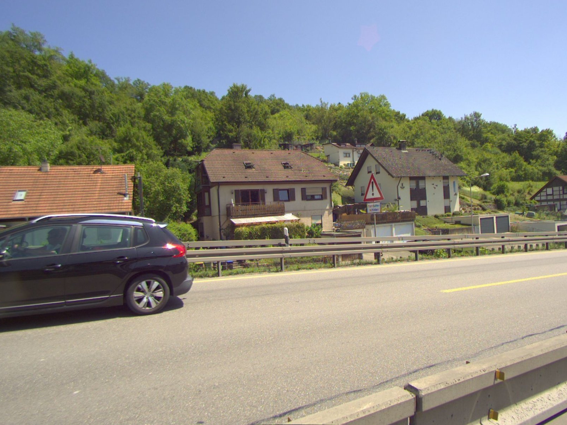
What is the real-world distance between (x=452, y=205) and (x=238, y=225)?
3750 cm

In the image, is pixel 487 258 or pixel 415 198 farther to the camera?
pixel 415 198

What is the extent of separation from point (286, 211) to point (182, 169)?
15683 millimetres

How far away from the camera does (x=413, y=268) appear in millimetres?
10180

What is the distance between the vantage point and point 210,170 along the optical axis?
32316mm

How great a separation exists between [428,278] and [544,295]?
241 centimetres

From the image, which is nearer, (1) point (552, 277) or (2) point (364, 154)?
(1) point (552, 277)

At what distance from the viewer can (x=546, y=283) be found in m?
7.78

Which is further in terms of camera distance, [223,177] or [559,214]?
[559,214]

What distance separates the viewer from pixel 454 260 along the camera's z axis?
12.3 metres

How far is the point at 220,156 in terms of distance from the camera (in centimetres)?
3501

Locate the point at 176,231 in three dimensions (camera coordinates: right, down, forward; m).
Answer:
(-2.18, 0.37, 7.18)

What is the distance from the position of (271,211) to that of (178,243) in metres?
26.0

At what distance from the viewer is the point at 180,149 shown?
67396mm

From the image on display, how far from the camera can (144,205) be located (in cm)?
3228

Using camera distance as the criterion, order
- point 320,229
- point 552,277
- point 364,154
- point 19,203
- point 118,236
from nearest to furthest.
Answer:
1. point 118,236
2. point 552,277
3. point 19,203
4. point 320,229
5. point 364,154

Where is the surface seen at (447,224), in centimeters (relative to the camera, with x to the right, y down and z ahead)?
(1932, 136, 4043)

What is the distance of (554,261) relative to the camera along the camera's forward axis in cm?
1165

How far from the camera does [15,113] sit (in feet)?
125

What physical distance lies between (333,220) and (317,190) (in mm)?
6114

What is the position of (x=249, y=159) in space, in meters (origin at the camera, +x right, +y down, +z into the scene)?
(-3.46, -5.19, 35.68)

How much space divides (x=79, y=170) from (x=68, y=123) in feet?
88.4

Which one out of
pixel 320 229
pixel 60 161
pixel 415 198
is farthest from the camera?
pixel 415 198
